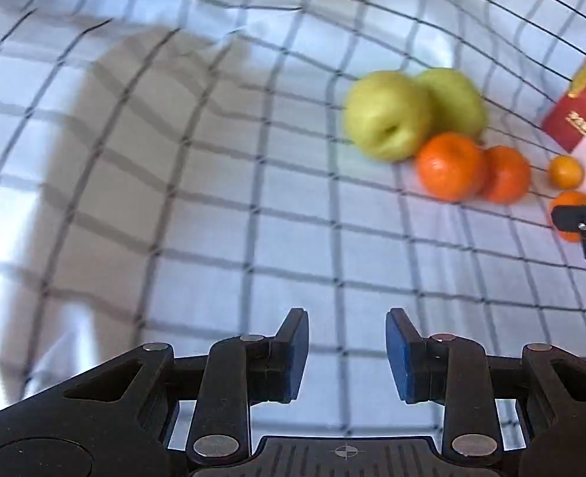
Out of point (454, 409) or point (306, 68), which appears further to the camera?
point (306, 68)

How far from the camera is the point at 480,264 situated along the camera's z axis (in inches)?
10.43

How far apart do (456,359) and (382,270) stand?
6.06 inches

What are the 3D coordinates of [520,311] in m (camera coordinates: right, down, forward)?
(0.142, 0.048, 0.249)

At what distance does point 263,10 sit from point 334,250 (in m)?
0.204

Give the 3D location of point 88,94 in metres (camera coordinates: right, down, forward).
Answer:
(-0.109, -0.072, 0.203)

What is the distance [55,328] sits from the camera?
0.535 ft

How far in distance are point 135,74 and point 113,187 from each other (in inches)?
2.86

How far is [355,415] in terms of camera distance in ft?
0.613

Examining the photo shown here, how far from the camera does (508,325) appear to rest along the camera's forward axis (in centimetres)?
24.1

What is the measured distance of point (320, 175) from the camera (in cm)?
27.3

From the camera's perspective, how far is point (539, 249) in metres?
0.292

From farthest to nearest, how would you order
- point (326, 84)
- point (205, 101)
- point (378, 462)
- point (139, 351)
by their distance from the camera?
point (326, 84), point (205, 101), point (139, 351), point (378, 462)

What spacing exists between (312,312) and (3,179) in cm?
16.2

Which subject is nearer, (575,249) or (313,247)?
(313,247)

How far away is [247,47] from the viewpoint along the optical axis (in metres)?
0.310

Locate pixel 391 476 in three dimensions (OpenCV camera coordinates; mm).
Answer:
(13, 34, 55)

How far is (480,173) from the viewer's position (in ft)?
0.885

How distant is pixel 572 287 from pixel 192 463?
0.310 m

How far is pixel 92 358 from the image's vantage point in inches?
6.36

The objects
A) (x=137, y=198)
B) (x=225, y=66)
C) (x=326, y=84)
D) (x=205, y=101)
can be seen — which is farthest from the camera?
(x=326, y=84)

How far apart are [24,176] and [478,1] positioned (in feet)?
1.376

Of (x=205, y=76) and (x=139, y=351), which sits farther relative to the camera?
(x=205, y=76)
